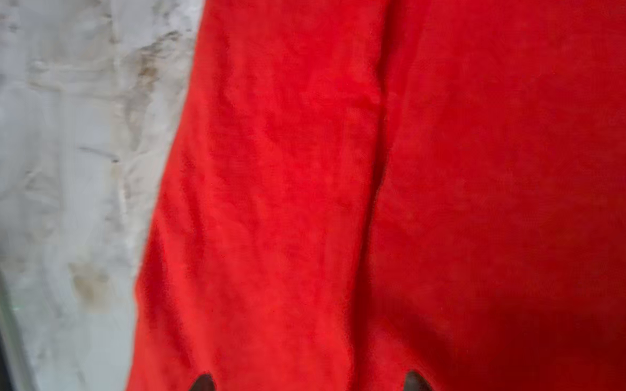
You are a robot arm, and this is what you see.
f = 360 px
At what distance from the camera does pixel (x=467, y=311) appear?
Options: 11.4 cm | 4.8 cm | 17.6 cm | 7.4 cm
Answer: 11.4 cm
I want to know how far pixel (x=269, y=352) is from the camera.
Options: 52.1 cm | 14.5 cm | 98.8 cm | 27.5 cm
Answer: 14.5 cm
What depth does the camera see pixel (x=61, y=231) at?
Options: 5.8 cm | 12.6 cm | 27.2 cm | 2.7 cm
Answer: 27.2 cm
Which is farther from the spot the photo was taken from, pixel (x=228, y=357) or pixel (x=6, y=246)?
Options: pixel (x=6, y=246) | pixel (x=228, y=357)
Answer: pixel (x=6, y=246)
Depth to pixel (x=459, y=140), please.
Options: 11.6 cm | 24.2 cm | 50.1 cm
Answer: 11.6 cm
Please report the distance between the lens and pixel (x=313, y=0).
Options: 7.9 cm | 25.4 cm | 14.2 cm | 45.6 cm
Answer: 14.2 cm
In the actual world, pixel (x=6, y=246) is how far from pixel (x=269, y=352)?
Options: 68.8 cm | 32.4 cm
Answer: 32.4 cm
